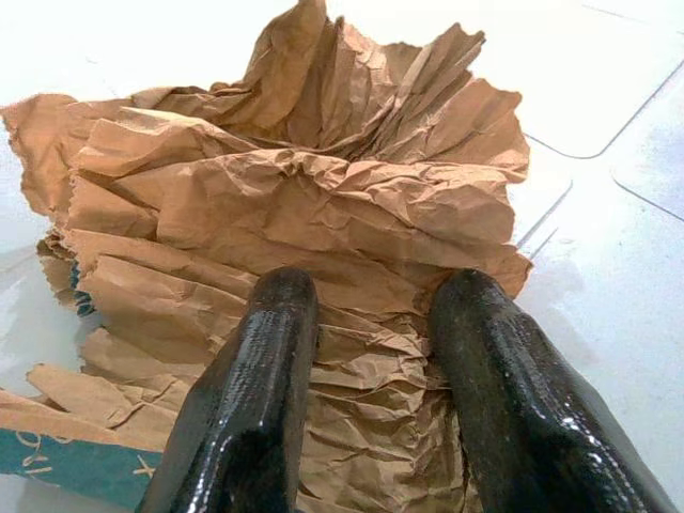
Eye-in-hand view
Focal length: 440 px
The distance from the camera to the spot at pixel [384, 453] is 3.5 inches.
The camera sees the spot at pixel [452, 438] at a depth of 3.6 inches.
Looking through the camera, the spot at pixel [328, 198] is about 4.2 inches away.
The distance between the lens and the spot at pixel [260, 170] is 4.2 inches.
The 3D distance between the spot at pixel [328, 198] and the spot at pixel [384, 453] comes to 2.3 inches.
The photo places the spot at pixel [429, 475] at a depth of 3.4 inches.
